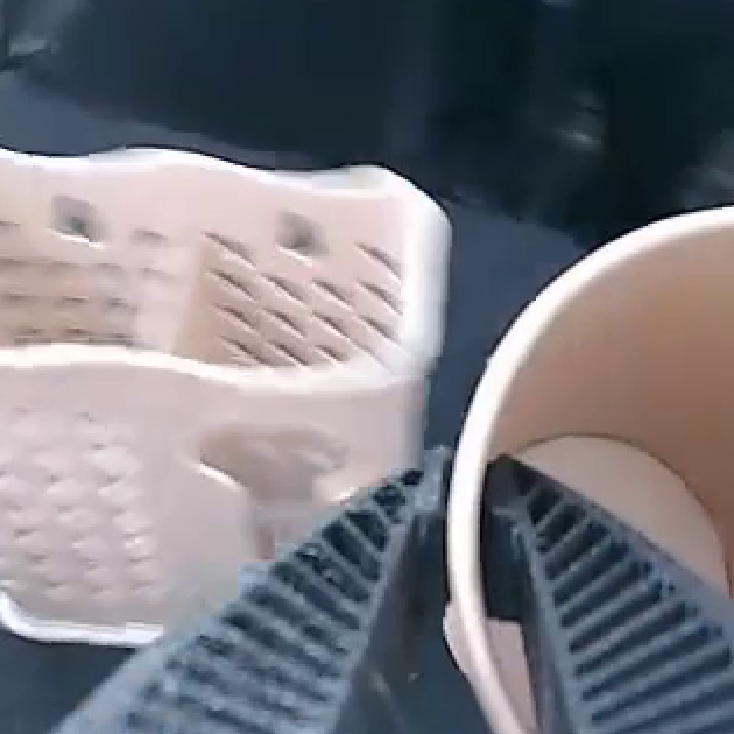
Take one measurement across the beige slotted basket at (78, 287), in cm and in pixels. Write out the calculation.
True span ≈ 16.5 cm
Edges: (103, 640), (132, 150)
Apparent span = √((132 - 103)² + (640 - 150)²) = 491 px
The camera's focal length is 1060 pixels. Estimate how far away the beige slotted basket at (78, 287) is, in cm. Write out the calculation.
Distance from the camera = focal length · true span / apparent span = 1060 · 16.5 / 491 = 35.6 cm
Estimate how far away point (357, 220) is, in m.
0.324
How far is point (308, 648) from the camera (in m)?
0.095
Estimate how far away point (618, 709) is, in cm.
9.1
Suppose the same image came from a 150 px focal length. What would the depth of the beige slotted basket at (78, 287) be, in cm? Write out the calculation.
Distance from the camera = focal length · true span / apparent span = 150 · 16.5 / 491 = 5.0 cm
